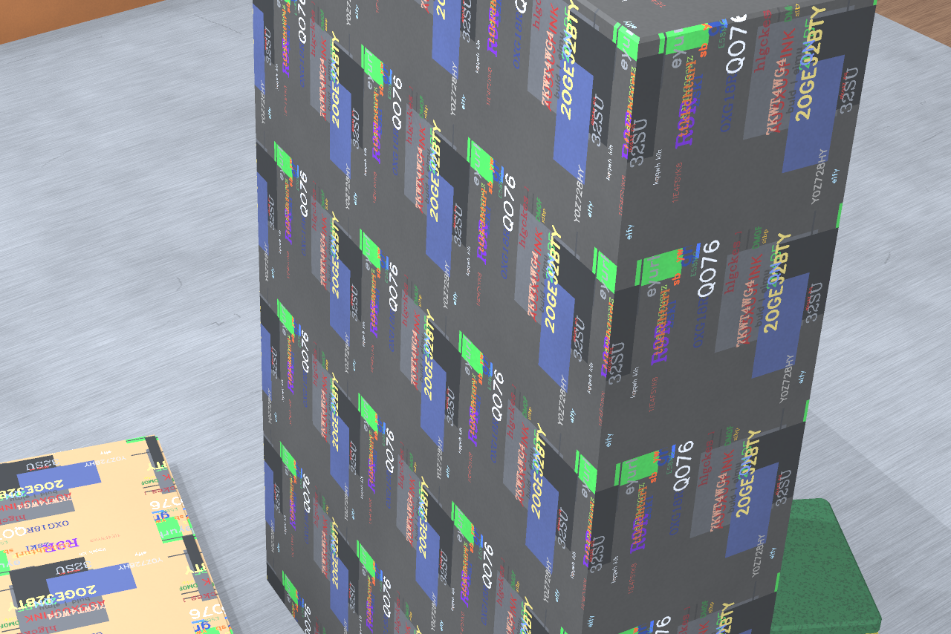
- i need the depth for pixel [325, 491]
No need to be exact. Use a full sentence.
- The image puts pixel [325, 491] at a depth of 60 centimetres.
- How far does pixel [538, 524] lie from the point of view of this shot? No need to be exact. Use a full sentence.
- Measured from the camera, pixel [538, 524] is 47 centimetres away.
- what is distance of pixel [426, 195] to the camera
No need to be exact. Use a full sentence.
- From the viewpoint of this photo, pixel [426, 195] is 48 centimetres away.
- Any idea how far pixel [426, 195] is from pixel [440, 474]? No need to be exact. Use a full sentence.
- The distance from pixel [426, 195] to pixel [440, 474] is 8 centimetres.
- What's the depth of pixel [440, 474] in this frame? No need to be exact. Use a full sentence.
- In camera coordinates, pixel [440, 474] has a depth of 52 centimetres.
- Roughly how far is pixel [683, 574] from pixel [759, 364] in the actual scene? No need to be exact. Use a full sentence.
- Pixel [683, 574] and pixel [759, 364] are 6 centimetres apart.
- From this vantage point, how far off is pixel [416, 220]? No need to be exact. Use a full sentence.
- Measured from the camera, pixel [416, 220] is 49 centimetres away.
